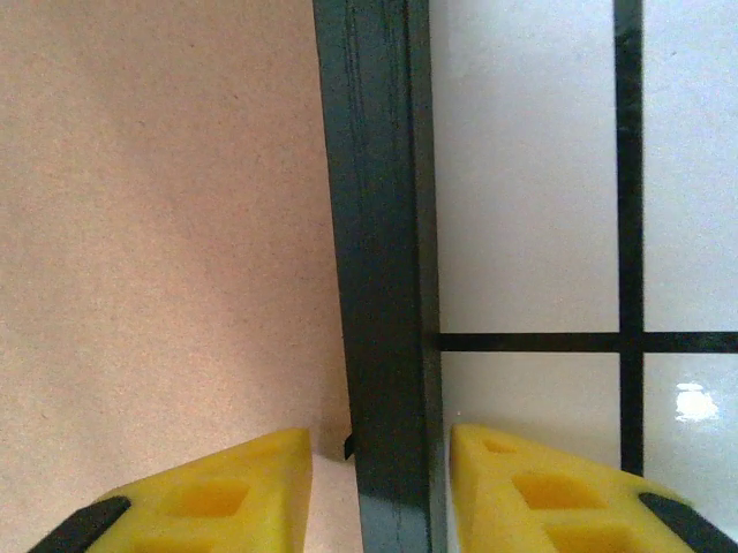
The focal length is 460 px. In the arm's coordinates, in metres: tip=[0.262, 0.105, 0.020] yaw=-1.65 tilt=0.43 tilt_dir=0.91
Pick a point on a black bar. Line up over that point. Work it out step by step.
Black bar: pixel (373, 43)
Spot straight below the gripper: (378, 449)
Gap right in the image ~ 0.003 m
Gap up in the image ~ 0.074 m
Image right, in the arm's axes = (cos(yaw), sin(yaw)) = (cos(-1.65), sin(-1.65)) = (-0.079, -0.997)
Image up, in the arm's axes = (-sin(yaw), cos(yaw)) = (0.997, -0.079)
Move = gap right * image right + gap up * image up = 0.003 * (-0.079, -0.997) + 0.074 * (0.997, -0.079) = (0.074, -0.009) m
New position = tip + move = (0.262, 0.105) + (0.074, -0.009) = (0.336, 0.096) m
Length of the move = sqrt(0.074**2 + (-0.009)**2) = 0.075 m
Lined up before moving (within 0.02 m)? 0.075 >= 0.02, so no
